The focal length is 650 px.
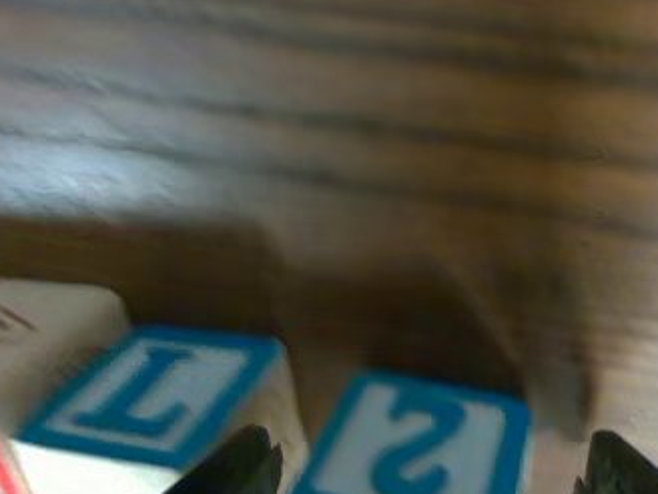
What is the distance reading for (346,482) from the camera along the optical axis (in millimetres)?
90

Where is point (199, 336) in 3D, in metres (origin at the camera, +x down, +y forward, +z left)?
(0.015, 0.118, 0.022)

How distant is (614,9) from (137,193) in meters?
0.08

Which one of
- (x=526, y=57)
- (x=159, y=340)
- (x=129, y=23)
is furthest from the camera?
(x=159, y=340)

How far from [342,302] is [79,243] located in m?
0.05

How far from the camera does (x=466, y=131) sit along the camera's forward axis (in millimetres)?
83

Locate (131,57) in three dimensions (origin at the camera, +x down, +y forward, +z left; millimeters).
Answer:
(-28, 99, 28)

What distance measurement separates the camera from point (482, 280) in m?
0.09

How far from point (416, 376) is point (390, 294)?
0.051 ft

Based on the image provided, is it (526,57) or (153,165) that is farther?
(153,165)

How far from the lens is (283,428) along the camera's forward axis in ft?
0.38

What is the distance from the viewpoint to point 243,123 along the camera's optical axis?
97 mm

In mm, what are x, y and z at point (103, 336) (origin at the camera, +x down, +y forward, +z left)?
(15, 120, 38)

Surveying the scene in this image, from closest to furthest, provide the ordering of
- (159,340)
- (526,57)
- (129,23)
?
(526,57)
(129,23)
(159,340)

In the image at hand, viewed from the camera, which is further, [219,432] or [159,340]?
[159,340]

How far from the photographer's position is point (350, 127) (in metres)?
0.09

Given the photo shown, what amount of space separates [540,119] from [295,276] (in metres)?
0.05

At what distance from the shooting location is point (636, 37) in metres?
0.07

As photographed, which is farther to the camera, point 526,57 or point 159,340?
point 159,340

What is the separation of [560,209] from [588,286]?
12 mm

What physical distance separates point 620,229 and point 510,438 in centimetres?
3.4

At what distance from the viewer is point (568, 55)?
0.07 metres

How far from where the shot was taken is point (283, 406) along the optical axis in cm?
11.5
